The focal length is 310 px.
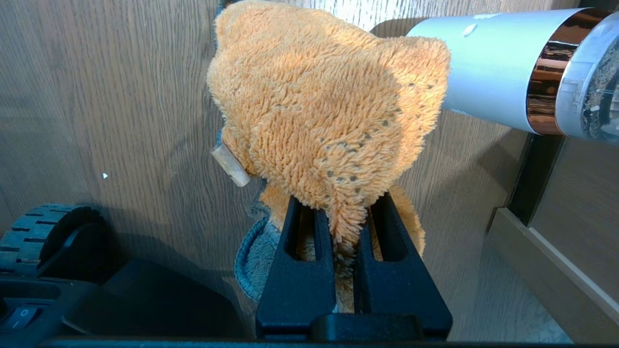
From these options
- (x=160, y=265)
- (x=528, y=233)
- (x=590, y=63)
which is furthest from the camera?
(x=160, y=265)

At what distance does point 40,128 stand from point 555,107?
563 millimetres

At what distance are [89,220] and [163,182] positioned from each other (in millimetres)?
111

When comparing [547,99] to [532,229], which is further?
[532,229]

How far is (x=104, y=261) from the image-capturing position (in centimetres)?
46.6

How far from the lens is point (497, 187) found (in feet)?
1.313

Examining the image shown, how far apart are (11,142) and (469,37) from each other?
22.61 inches

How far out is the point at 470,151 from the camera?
38.4cm

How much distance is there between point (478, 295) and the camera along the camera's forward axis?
473 mm

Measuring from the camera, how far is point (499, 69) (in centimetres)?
19.7

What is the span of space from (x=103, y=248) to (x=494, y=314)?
2.001 ft

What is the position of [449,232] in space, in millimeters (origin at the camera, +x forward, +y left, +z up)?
(433, -192, -80)

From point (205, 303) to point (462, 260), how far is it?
0.388 m

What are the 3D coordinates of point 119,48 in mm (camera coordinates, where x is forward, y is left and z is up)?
(375, 234, 155)

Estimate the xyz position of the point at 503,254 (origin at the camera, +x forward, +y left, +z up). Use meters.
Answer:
(0.394, -0.244, -0.100)

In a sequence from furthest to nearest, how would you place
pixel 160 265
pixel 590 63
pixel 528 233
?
pixel 160 265, pixel 528 233, pixel 590 63

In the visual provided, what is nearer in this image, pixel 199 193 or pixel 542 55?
pixel 542 55

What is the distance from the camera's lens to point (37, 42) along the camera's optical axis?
14.78 inches

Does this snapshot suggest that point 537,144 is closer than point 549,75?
No

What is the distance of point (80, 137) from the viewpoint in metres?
0.422

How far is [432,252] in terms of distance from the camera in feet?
1.485

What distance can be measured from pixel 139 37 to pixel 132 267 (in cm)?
32.8

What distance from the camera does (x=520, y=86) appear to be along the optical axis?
7.28 inches
